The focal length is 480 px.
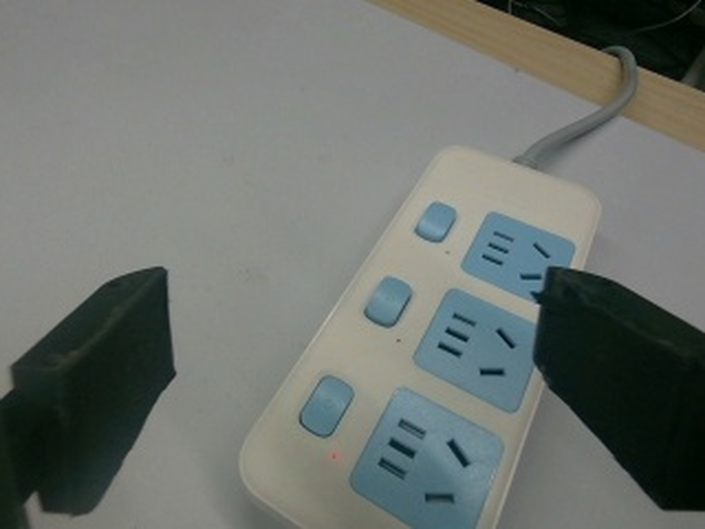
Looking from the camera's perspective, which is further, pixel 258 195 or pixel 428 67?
pixel 428 67

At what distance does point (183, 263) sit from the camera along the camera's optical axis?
0.208m

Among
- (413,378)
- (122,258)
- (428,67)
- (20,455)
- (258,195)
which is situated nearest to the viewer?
(20,455)

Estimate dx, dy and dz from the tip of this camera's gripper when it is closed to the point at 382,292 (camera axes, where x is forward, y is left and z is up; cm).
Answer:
(5.3, -1.1, -0.3)

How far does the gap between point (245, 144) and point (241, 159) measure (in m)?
0.013

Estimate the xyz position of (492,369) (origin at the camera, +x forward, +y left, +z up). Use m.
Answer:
(0.153, -0.043, -0.033)

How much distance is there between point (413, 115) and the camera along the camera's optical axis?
0.903 feet

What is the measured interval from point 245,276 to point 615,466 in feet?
0.501

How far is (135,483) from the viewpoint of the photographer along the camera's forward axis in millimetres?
154

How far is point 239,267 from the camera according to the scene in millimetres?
208

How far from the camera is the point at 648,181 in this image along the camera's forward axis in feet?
0.817

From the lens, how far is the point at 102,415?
0.067 metres

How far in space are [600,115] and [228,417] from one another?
245mm

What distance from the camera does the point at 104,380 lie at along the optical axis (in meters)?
0.067

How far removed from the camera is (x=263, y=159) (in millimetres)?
249

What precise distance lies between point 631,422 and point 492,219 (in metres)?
0.122

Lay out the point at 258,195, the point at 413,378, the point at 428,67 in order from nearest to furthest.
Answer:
1. the point at 413,378
2. the point at 258,195
3. the point at 428,67

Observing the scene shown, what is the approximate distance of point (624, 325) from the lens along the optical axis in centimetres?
7.6

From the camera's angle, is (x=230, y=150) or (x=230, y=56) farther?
(x=230, y=56)

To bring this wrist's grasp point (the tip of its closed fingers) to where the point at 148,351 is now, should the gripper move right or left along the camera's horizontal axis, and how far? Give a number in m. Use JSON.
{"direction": "left", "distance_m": 0.035}

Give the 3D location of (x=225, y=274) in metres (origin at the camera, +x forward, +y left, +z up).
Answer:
(0.205, 0.055, -0.004)

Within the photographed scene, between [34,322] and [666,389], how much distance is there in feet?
0.689

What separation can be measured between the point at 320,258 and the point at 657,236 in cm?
15.3

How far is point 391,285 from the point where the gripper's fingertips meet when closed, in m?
0.057

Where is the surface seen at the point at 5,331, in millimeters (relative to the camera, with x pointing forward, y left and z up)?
(183, 142, -28)

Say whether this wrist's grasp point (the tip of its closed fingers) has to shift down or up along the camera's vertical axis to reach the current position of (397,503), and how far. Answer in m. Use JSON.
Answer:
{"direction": "down", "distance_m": 0.057}
